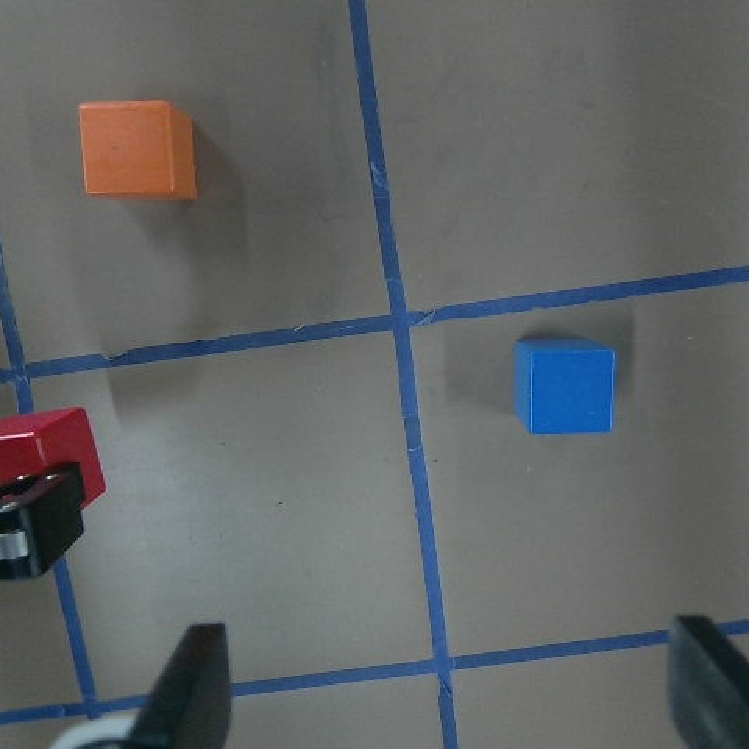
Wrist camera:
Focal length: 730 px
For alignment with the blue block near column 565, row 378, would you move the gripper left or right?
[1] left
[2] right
[2] right
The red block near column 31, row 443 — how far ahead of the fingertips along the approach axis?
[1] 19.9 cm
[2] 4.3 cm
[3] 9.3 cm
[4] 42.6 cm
[1] 19.9 cm
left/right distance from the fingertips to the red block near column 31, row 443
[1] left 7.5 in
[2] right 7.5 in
[1] left 7.5 in
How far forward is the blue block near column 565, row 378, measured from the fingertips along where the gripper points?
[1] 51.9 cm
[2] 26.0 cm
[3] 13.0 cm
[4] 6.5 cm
[2] 26.0 cm
